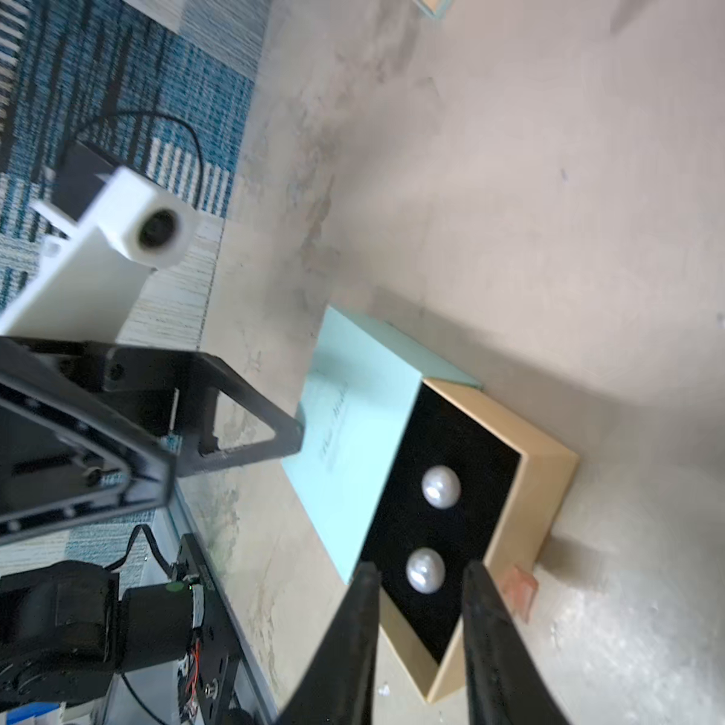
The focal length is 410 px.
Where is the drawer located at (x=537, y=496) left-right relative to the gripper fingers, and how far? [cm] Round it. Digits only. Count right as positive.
+4

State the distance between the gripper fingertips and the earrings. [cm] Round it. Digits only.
5

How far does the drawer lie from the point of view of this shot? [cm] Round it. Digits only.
13

